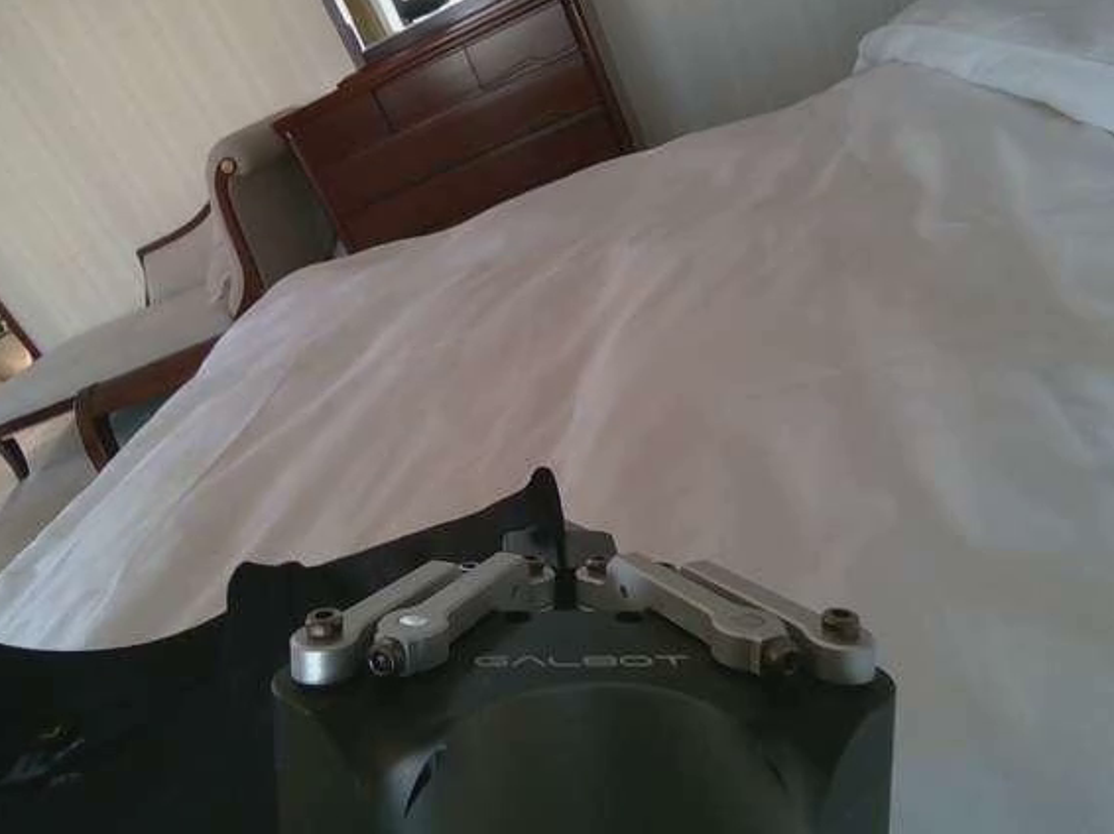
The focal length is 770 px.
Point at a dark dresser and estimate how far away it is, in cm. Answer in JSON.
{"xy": [496, 107], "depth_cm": 260.2}
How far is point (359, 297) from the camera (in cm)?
104.0
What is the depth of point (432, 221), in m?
2.816
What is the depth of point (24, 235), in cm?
369.6
